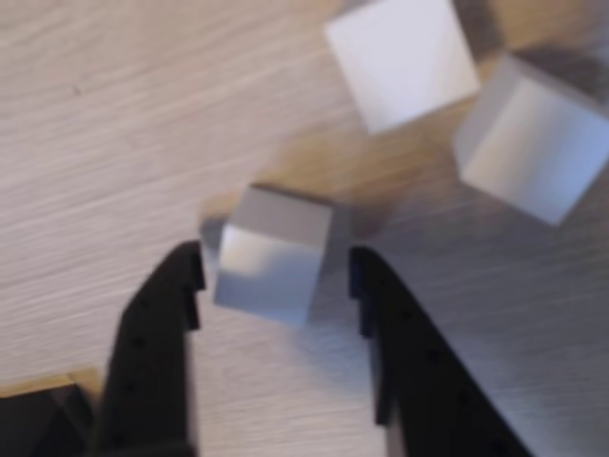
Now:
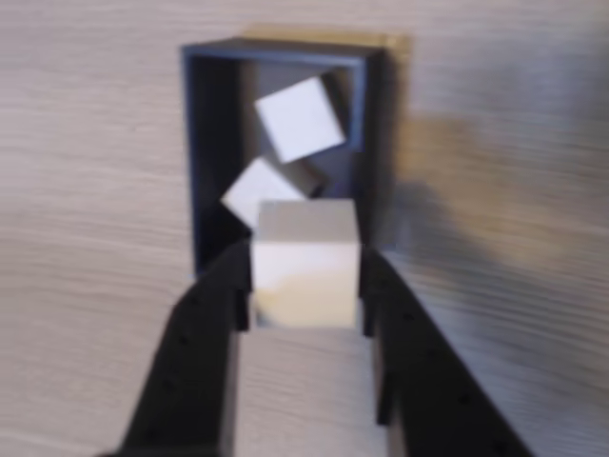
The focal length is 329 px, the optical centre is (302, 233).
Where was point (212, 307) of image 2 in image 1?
on the gripper
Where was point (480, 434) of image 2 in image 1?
on the gripper
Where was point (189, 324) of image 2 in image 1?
on the gripper
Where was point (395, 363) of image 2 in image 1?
on the gripper
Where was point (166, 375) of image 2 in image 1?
on the gripper
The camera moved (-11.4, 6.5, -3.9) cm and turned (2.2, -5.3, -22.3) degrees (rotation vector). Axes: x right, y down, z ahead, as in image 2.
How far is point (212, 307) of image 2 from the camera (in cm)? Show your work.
Match in image 1: it moves with the camera, so can't triangulate
Depth ≈ 9.7 cm
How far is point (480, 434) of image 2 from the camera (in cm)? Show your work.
Match in image 1: it moves with the camera, so can't triangulate
Depth ≈ 6.6 cm
